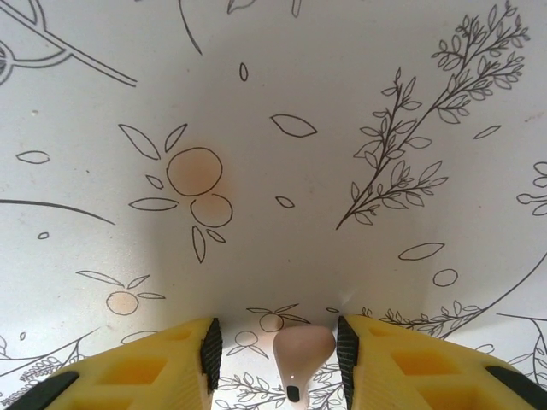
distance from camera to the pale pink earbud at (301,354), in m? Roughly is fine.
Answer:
~0.09 m.
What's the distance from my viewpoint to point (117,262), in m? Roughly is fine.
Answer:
~0.08 m.
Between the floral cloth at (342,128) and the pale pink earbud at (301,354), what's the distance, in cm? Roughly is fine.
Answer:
~6 cm.
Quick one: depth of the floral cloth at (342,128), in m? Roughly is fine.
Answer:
~0.07 m.
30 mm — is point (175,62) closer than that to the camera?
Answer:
No.
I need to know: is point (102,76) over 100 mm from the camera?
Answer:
No.
